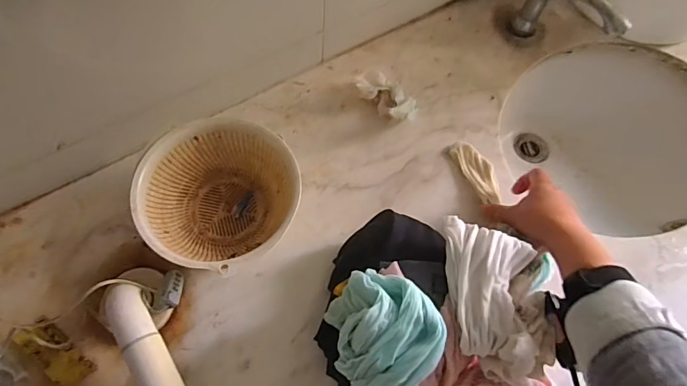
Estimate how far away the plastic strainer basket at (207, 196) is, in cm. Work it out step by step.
Endpoints: (129, 192), (302, 192)
Actual size ≈ 19.9 cm
Size in the image = 302 - 129 = 173 px
Focal length ≈ 430 px
Depth = focal length * actual size / size in the image = 430 * 19.9 / 173 = 49.5 cm
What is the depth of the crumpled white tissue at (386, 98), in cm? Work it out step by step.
Endpoints: (362, 73), (411, 120)
Actual size ≈ 9.3 cm
Size in the image = sqrt((411 - 362)^2 + (120 - 73)^2) = 68 px
Depth = focal length * actual size / size in the image = 430 * 9.3 / 68 = 58.8 cm
